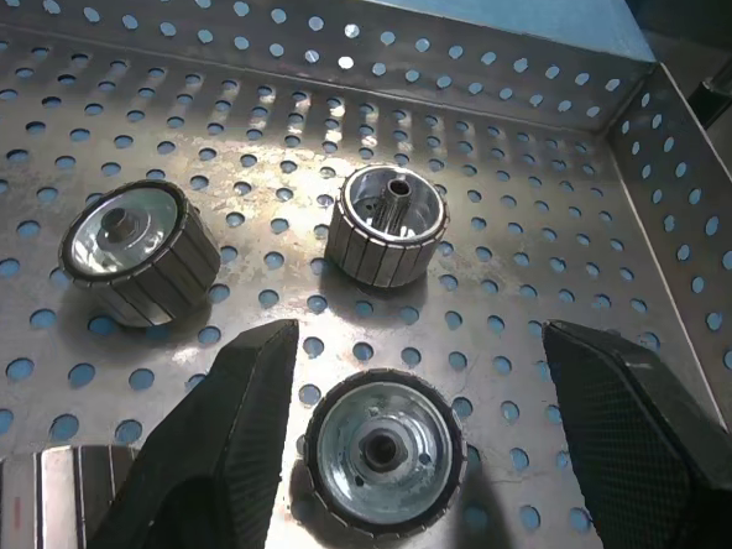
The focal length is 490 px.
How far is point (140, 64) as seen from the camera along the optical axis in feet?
0.660

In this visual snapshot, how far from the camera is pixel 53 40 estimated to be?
7.85 inches

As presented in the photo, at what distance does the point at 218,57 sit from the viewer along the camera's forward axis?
0.686 ft

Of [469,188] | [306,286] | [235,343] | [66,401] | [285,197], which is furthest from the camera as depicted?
[469,188]

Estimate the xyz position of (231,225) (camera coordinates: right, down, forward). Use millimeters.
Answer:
(-44, -16, 162)

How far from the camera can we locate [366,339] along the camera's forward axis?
0.146 metres

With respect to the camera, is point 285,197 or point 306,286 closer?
point 306,286

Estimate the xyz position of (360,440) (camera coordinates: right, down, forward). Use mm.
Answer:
(-1, 36, 106)

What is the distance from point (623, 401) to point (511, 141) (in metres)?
0.167

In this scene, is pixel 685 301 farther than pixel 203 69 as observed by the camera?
No

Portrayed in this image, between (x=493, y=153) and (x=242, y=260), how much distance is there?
4.73 inches

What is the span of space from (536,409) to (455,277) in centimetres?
5.0

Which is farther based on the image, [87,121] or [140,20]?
[140,20]

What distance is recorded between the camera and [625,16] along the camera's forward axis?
0.325 metres

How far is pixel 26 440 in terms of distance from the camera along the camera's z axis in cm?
11.2

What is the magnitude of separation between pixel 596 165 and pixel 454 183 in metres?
0.075

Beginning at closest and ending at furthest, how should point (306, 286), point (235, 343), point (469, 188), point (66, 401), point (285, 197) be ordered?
point (235, 343)
point (66, 401)
point (306, 286)
point (285, 197)
point (469, 188)

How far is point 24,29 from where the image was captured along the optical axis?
0.652ft

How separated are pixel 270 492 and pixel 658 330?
14.9 centimetres

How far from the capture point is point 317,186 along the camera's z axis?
0.179 m

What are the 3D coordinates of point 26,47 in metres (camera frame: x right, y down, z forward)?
(-0.136, -0.091, 0.194)

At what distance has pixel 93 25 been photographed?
0.201 metres
